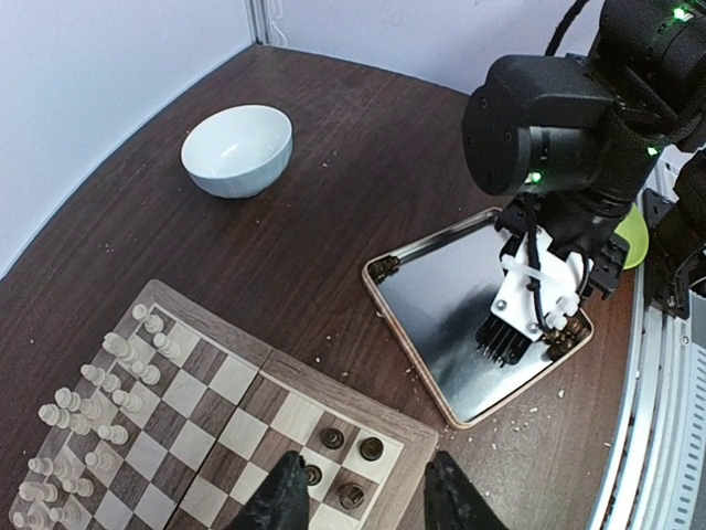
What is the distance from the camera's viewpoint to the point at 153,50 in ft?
1.467

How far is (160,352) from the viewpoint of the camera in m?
0.274

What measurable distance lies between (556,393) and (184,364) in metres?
0.317

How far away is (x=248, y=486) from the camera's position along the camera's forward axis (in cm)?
22.7

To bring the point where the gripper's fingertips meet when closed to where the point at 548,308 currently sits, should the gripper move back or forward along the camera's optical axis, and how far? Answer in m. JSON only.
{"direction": "forward", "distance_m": 0.114}

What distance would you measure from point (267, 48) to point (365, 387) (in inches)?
24.59

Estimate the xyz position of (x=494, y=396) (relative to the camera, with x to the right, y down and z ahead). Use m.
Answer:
(0.109, 0.101, 0.286)

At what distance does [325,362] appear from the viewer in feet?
0.992

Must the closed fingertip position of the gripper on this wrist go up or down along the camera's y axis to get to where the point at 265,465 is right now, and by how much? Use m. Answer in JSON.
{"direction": "down", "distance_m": 0.082}

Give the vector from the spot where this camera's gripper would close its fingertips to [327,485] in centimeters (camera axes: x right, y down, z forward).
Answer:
(-2.6, 9.2, 13.7)

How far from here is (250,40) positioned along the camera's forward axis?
0.628 metres

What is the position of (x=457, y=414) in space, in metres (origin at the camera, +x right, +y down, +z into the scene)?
(0.075, 0.111, 0.279)

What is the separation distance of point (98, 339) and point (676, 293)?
63.1cm

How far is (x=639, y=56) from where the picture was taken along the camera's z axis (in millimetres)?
127

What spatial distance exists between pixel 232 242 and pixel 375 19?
46.6 centimetres

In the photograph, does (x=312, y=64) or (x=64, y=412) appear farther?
(x=312, y=64)

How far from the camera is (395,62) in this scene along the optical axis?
589mm

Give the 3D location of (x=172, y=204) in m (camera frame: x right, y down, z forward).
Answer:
(-0.221, -0.082, 0.388)

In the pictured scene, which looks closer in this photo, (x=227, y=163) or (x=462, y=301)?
(x=462, y=301)

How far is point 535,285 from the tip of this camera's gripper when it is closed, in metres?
0.161

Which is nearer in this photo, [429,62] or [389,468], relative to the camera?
[389,468]

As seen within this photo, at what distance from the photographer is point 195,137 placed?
1.173 feet

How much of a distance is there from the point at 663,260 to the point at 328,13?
0.662 m

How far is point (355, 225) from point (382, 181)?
0.228 ft

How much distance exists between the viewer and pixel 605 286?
21.8 cm

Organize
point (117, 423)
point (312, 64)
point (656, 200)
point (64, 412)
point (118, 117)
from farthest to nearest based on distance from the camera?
point (312, 64) > point (118, 117) > point (656, 200) > point (117, 423) > point (64, 412)

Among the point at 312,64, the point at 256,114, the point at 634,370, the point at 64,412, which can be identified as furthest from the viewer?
the point at 312,64
